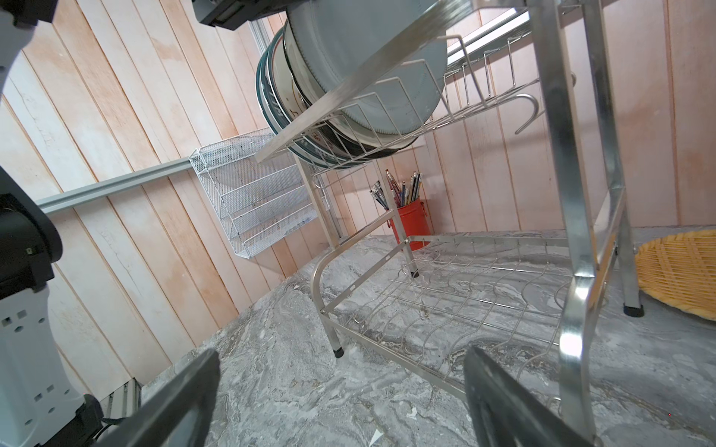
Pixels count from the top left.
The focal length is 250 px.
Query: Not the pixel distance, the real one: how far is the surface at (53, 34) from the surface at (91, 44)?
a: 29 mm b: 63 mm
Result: b
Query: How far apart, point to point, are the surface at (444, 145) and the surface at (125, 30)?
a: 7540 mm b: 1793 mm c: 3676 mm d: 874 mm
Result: d
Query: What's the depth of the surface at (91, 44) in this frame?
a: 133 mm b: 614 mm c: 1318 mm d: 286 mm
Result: b
